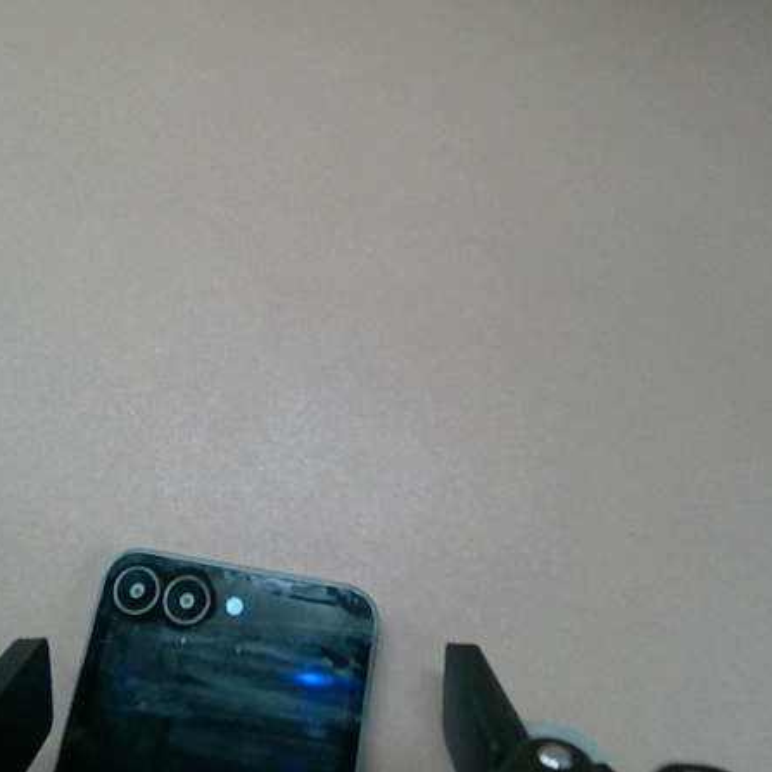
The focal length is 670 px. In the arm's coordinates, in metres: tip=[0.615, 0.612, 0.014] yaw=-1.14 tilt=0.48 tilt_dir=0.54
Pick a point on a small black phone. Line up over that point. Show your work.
Small black phone: at (209, 708)
Spot straight below the gripper: (255, 660)
Gap right in the picture ≈ -0.011 m
Gap up in the picture ≈ -0.012 m
Picture right, in the arm's axes = (cos(yaw), sin(yaw)) = (cos(-1.14), sin(-1.14)) = (0.418, -0.909)
Picture up, in the arm's axes = (-sin(yaw), cos(yaw)) = (0.909, 0.418)
Move = gap right × picture right + gap up × picture up = -0.011 × (0.418, -0.909) + (-0.012) × (0.909, 0.418) = (-0.016, 0.005) m
New position = tip + move = (0.615, 0.612) + (-0.016, 0.005) = (0.599, 0.617) m
Length of the move = √((-0.016)² + 0.005²) = 0.017 m
Lined up to begin with (within 0.02 m)? 0.017 < 0.02, so yes
